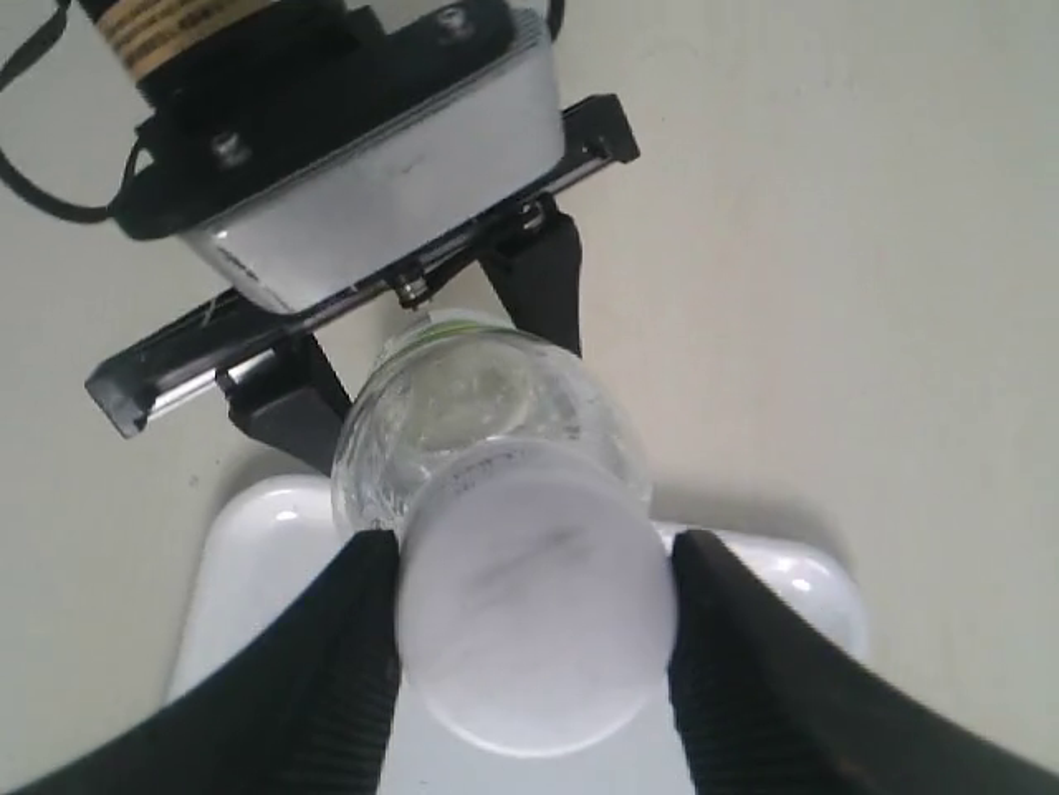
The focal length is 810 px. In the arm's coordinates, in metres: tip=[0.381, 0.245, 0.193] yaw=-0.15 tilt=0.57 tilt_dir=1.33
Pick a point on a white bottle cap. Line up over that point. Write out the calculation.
White bottle cap: pixel (533, 615)
Going straight down, the gripper lands at: (487, 559)
Error right in the picture ≈ -0.003 m
Error up in the picture ≈ 0.000 m
Picture right, in the arm's axes = (cos(yaw), sin(yaw)) = (cos(-0.15), sin(-0.15)) = (0.989, -0.149)
Picture up, in the arm's axes = (-sin(yaw), cos(yaw)) = (0.149, 0.989)
Move = error right × picture right + error up × picture up = -0.003 × (0.989, -0.149) + 0.000 × (0.149, 0.989) = (-0.003, 0.000) m
Target = tip + move = (0.381, 0.245) + (-0.003, 0.000) = (0.378, 0.245) m
Distance to move = √((-0.003)² + 0.000²) = 0.003 m
Already lined up (within 0.02 m)? 0.003 < 0.02, so yes
